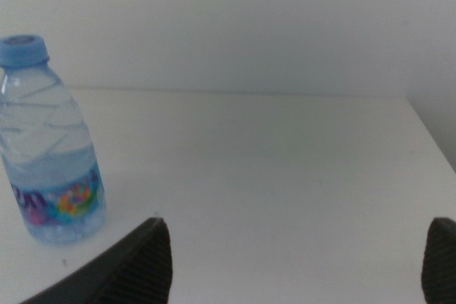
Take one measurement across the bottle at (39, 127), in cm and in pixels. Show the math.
Actual size ≈ 16.8 cm
Edges: (12, 36), (74, 241)
Size in pixels = √((74 − 12)² + (241 − 36)²) = 214 px
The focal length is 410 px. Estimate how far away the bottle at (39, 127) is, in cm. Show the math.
Depth = focal length × actual size / size in pixels = 410 × 16.8 / 214 = 32.2 cm
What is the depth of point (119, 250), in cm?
9.5
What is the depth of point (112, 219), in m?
0.383
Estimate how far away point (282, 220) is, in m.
0.388
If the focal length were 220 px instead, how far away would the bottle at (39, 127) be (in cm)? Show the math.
Depth = focal length × actual size / size in pixels = 220 × 16.8 / 214 = 17.3 cm
